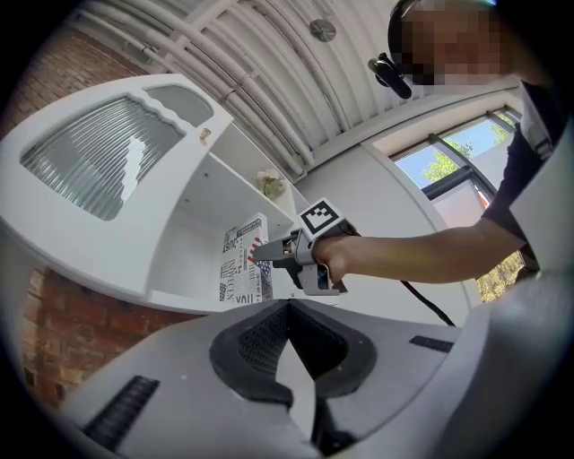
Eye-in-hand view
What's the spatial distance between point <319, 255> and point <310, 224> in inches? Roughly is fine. around 2 in
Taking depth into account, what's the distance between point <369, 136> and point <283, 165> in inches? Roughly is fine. around 46 in
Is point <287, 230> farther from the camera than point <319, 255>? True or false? true
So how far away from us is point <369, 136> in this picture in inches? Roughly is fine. around 54 in
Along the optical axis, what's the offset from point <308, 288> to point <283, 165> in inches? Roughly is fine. around 50 in
